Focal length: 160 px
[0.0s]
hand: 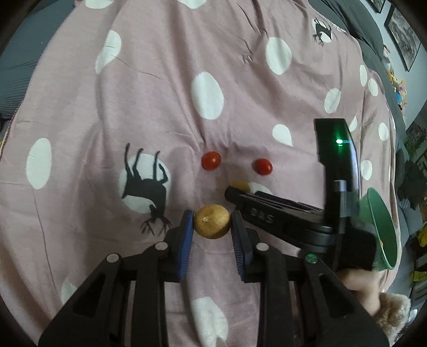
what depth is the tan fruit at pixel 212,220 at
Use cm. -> Approximately 10.8 centimetres.
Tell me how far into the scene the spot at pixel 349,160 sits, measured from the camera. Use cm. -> Approximately 8.3 centimetres.
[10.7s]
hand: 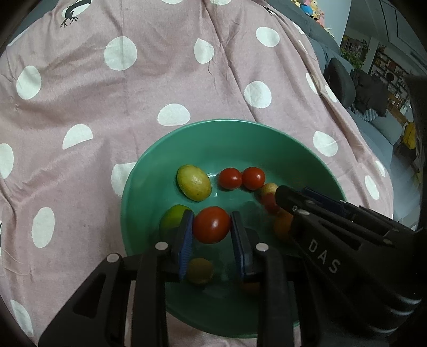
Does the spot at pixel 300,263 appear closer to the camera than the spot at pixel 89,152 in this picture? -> Yep.
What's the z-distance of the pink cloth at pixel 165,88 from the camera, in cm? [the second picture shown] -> Approximately 30.5 centimetres.
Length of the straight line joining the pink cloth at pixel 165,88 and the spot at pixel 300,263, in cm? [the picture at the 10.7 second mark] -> Approximately 36.1 centimetres.
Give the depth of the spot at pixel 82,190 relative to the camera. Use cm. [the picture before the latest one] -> Approximately 13.3 centimetres.
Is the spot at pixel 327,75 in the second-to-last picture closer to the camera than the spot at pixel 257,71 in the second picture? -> Yep.
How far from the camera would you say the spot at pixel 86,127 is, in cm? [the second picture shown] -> Approximately 23.6 centimetres.
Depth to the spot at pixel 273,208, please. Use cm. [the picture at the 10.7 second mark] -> Approximately 18.0 centimetres.
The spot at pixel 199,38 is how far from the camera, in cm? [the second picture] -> Approximately 28.6 centimetres.
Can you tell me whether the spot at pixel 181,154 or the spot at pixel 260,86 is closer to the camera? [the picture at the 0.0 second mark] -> The spot at pixel 181,154.
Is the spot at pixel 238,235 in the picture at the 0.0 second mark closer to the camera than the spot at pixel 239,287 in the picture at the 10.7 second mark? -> Yep.
